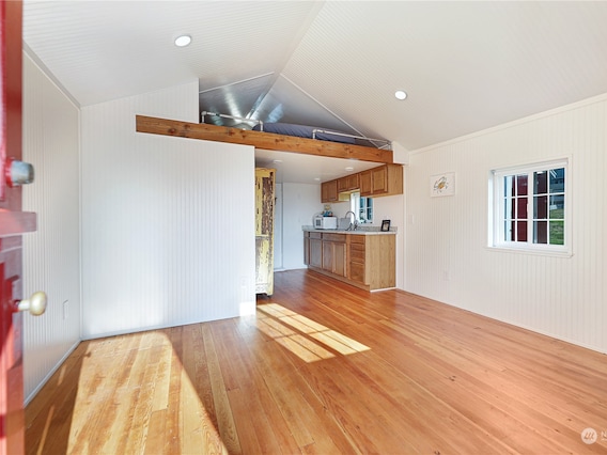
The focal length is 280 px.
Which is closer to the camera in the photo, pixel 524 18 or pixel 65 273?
pixel 524 18

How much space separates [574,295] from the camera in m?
2.40

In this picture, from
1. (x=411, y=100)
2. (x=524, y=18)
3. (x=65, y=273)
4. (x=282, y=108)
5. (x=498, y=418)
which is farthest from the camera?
(x=282, y=108)

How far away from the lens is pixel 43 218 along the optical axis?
208 cm

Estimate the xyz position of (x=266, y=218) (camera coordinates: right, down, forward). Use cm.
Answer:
(-51, -13, 405)

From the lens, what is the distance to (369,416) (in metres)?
1.59

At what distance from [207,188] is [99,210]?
101 centimetres

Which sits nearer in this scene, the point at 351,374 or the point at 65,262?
the point at 351,374

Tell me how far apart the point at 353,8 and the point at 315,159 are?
2102mm

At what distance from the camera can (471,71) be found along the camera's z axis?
2.47m

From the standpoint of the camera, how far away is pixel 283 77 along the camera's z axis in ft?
11.9

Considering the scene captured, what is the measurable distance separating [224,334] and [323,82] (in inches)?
120

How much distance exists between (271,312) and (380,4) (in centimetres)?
322

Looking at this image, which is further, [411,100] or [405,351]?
[411,100]

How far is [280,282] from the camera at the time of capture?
17.0 ft

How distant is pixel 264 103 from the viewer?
460cm

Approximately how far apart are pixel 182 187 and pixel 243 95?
1.83 meters

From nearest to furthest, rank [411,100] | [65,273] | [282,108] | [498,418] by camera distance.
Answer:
1. [498,418]
2. [65,273]
3. [411,100]
4. [282,108]

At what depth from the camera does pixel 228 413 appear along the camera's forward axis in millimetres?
1668

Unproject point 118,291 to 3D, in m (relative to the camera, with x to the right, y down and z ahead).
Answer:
(-1.80, 0.62, 2.88)

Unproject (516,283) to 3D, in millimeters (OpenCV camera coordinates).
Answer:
(2249, 590, 2855)

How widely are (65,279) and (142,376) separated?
106cm

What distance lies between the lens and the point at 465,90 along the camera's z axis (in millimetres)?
2722
